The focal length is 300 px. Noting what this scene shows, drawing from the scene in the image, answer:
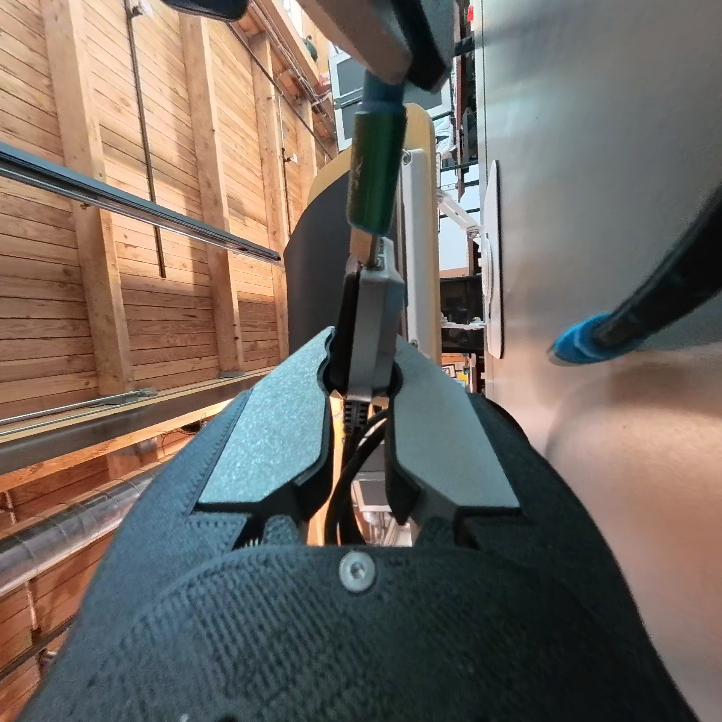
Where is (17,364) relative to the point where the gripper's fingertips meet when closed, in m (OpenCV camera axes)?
(-2.167, 0.038, 1.761)

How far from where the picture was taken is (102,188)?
2010 millimetres

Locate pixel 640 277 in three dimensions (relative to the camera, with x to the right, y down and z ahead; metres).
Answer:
(0.075, -0.022, 0.082)

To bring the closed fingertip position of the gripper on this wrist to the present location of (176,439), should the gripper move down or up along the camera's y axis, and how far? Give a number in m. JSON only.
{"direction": "down", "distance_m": 0.705}

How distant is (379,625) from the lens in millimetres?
44

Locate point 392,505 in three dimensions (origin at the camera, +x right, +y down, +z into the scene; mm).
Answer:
(8, 37, 78)

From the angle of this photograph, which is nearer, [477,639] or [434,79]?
[477,639]

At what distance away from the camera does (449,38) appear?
0.213ft

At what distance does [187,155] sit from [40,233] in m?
1.803

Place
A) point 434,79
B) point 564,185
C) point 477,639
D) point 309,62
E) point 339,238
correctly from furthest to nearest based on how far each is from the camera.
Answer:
point 309,62, point 339,238, point 564,185, point 434,79, point 477,639

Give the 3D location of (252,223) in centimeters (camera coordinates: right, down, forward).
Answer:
(-149.7, -189.7, 418.1)

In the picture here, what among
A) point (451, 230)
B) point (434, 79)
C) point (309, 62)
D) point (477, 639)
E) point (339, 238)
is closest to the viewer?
point (477, 639)

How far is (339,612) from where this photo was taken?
4.5 centimetres

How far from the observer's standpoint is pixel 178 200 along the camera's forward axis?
3.091 meters

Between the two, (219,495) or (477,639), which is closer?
(477,639)

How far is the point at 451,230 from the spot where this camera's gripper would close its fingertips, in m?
4.504

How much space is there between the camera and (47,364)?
205.0 centimetres

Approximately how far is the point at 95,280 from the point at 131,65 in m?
2.075

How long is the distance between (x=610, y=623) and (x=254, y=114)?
5803 millimetres

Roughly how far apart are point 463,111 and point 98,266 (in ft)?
9.555

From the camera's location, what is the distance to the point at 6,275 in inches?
74.05

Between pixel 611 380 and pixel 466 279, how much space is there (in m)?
1.837

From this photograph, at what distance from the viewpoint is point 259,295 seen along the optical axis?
4286 mm

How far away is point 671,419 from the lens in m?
0.071

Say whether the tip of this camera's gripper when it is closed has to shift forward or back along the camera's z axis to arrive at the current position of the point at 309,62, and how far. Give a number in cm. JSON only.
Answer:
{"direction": "forward", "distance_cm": 461.5}

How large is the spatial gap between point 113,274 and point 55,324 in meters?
0.507
